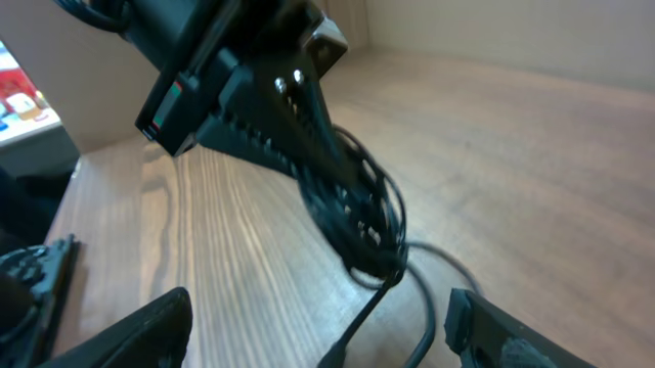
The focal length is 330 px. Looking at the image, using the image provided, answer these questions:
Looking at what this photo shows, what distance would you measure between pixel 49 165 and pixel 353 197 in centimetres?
202.2

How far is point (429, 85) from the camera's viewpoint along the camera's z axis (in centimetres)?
60.5

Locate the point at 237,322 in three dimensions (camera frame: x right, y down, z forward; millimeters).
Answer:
(-76, 122, 290)

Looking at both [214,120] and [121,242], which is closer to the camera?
[214,120]

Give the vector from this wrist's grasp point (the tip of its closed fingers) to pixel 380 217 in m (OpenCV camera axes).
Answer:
(0.030, -0.017, 0.080)

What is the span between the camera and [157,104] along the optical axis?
15.6cm

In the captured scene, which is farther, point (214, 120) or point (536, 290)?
point (536, 290)

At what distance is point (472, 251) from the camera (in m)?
0.292

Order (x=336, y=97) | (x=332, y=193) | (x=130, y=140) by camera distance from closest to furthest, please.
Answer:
(x=332, y=193) < (x=336, y=97) < (x=130, y=140)

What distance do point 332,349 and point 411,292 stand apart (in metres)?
0.079

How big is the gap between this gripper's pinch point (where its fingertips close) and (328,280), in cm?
21.7

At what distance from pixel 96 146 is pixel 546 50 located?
0.915 m

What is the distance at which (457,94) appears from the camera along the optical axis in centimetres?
54.9

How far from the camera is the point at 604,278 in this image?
0.803 ft

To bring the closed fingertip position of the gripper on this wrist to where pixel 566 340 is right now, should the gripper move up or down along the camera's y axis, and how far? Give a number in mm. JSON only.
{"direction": "down", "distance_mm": 70}

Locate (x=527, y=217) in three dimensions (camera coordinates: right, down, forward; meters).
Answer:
(0.191, 0.032, 0.309)

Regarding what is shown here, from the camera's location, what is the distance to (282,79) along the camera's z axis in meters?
0.157

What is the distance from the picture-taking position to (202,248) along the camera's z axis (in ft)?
1.255

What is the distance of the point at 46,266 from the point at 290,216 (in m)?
0.287

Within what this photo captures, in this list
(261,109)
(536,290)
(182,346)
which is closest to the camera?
(182,346)

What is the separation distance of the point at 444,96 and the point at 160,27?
1.640ft

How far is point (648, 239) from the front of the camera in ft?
0.860

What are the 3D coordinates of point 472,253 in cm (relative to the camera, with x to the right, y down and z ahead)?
(13.1, 6.1, 29.2)

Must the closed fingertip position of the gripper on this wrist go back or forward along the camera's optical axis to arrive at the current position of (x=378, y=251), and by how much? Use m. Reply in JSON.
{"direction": "forward", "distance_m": 0.073}

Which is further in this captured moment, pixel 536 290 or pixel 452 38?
pixel 452 38

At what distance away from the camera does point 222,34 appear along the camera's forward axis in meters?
0.134

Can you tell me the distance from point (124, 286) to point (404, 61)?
0.672 m
